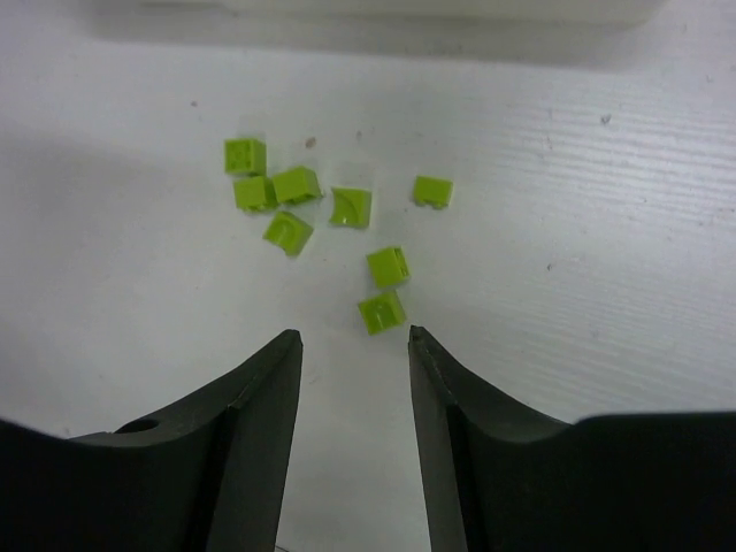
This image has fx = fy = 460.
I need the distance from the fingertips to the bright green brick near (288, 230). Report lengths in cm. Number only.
8.5

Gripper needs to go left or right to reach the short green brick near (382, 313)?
right

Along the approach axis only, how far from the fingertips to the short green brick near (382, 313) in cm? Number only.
3.9

